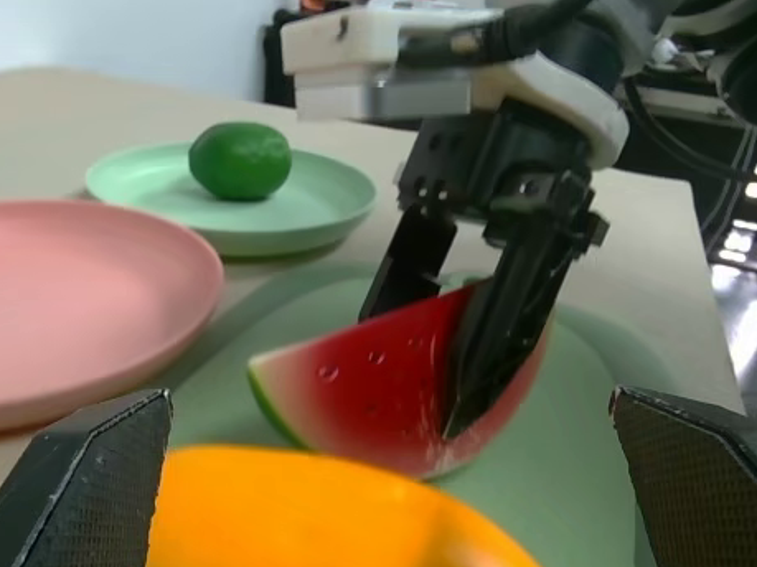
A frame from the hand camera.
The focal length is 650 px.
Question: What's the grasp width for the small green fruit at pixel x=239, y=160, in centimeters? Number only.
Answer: 7.0

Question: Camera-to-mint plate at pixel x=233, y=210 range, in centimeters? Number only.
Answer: 45.0

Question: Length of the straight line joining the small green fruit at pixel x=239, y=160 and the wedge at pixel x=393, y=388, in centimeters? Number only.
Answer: 28.4

